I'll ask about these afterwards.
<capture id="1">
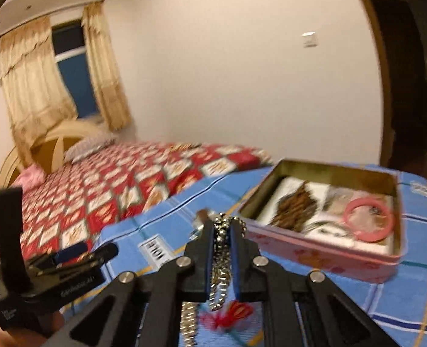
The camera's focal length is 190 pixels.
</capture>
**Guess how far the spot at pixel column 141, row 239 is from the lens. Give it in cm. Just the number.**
25.1

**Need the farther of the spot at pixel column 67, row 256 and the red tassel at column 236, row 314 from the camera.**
spot at pixel column 67, row 256

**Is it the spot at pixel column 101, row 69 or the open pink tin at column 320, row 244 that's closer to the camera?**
open pink tin at column 320, row 244

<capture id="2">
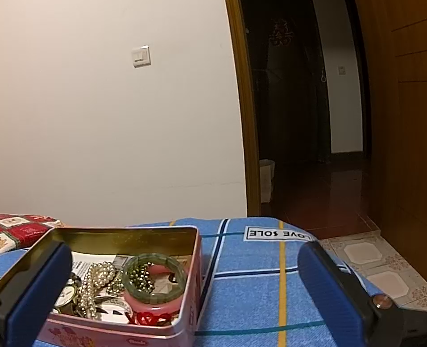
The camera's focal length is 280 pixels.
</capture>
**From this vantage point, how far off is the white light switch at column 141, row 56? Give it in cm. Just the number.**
117.4

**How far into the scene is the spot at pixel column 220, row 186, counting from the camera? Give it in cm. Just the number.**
132.9

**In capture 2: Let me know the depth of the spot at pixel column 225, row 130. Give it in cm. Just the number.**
125.5

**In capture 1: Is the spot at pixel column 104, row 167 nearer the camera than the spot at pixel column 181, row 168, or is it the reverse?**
spot at pixel column 181, row 168

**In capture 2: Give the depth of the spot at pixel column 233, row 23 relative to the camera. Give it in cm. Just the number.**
111.1

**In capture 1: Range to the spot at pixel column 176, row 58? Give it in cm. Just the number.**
159.3

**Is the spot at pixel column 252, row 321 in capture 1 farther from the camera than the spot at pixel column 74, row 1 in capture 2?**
No.

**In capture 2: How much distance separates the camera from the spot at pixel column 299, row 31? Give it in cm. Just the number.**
247.3

